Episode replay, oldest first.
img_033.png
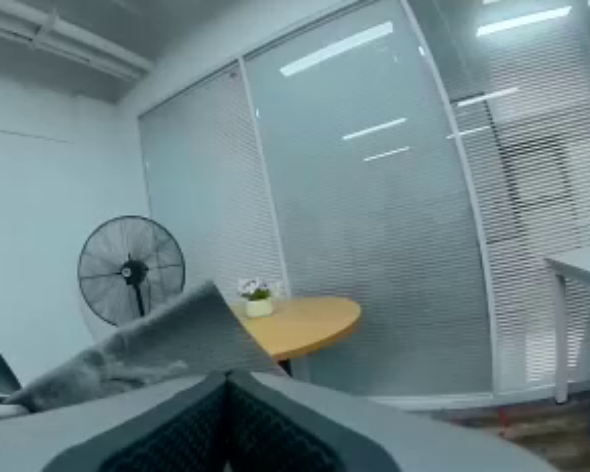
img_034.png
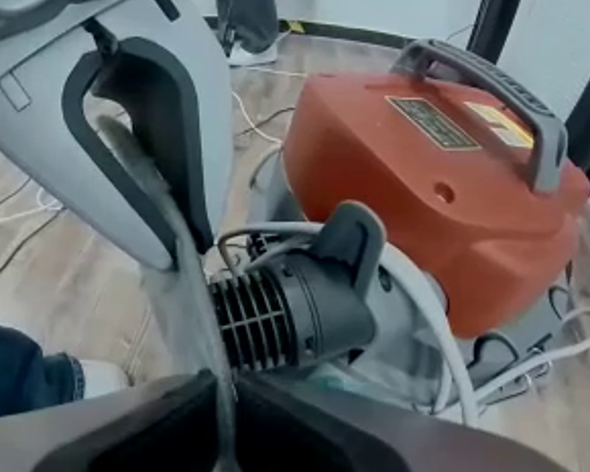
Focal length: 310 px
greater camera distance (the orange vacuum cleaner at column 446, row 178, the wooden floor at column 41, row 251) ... the wooden floor
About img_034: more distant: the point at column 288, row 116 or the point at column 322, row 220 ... the point at column 288, row 116
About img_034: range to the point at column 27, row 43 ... 0.06 m
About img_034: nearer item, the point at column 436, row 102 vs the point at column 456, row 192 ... the point at column 456, row 192
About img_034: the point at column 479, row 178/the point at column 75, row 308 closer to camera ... the point at column 479, row 178
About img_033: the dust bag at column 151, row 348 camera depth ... 0.19 m
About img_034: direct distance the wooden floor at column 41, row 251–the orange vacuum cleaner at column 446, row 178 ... 0.73 m
